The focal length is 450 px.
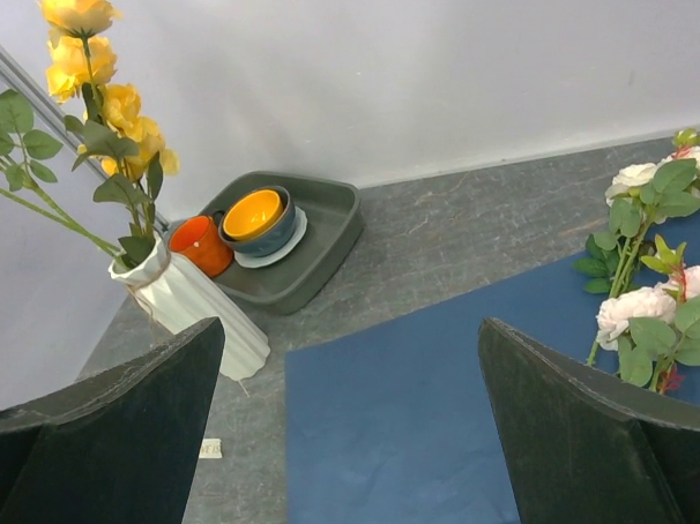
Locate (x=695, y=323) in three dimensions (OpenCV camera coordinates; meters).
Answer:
(0.315, 0.056, 0.403)

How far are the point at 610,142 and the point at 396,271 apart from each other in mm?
375

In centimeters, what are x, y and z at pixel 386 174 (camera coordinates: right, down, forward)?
(6.7, -15.9, 82.7)

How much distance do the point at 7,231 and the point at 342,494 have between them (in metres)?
0.740

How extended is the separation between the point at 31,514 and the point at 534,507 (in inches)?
3.91

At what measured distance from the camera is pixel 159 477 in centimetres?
10.2

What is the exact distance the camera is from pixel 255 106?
79.1 cm

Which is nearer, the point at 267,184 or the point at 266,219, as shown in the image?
the point at 266,219

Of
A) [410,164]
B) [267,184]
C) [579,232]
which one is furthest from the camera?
[267,184]

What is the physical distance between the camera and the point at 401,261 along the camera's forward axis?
26.70 inches

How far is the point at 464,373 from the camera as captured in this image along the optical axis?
52.2cm

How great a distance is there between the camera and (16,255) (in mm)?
806

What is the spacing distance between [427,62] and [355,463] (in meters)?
0.554

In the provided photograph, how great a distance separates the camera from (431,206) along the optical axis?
28.90 inches

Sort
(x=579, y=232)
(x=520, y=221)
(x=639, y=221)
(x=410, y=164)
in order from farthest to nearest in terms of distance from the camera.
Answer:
(x=410, y=164), (x=520, y=221), (x=579, y=232), (x=639, y=221)

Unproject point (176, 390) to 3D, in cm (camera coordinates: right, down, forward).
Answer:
(-4.3, 3.2, 11.1)

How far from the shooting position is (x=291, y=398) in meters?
0.595

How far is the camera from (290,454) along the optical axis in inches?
21.37

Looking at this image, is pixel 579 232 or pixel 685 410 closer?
pixel 685 410

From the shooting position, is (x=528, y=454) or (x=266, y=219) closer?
(x=528, y=454)

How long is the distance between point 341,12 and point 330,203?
0.300m

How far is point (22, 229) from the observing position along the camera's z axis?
0.820 metres

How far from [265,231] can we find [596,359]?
1.691ft
